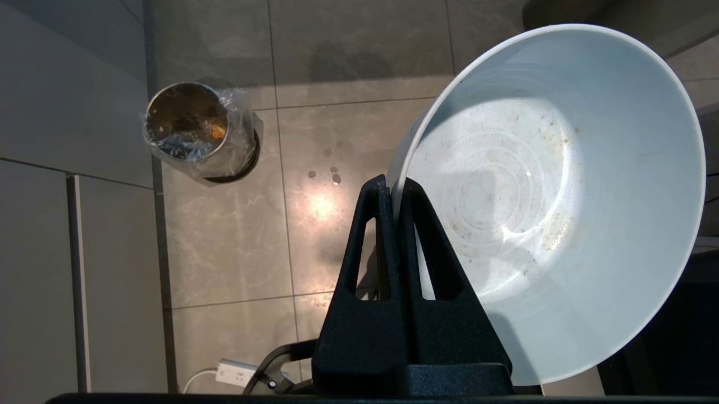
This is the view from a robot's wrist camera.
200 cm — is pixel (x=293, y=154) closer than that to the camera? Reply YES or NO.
YES
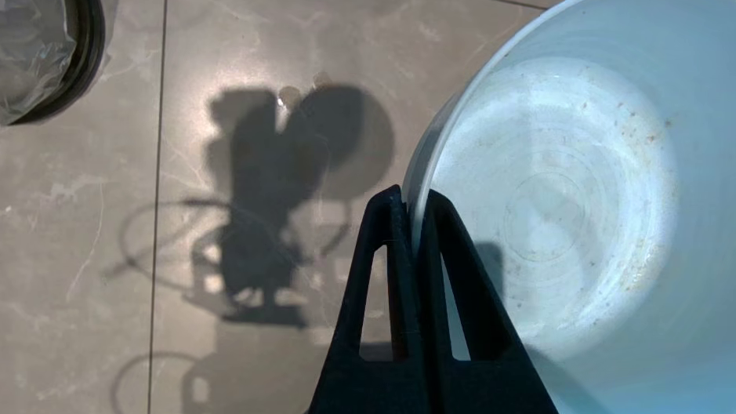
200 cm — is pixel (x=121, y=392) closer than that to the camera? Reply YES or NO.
YES
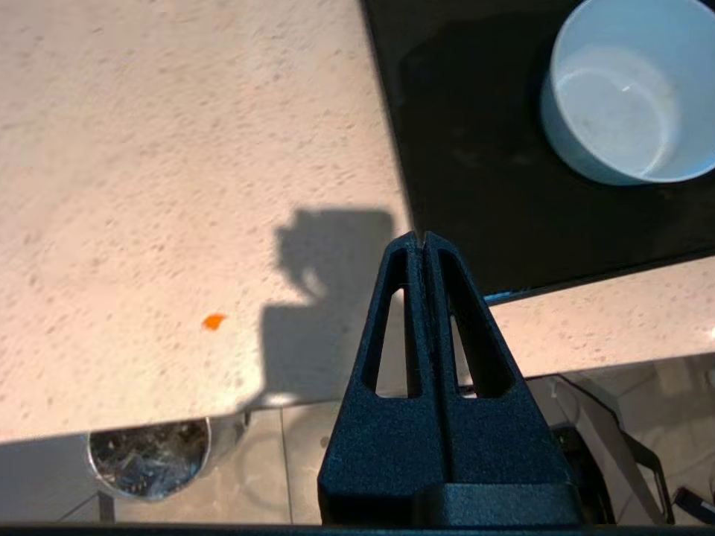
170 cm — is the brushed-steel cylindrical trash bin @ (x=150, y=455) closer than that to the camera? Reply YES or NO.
YES
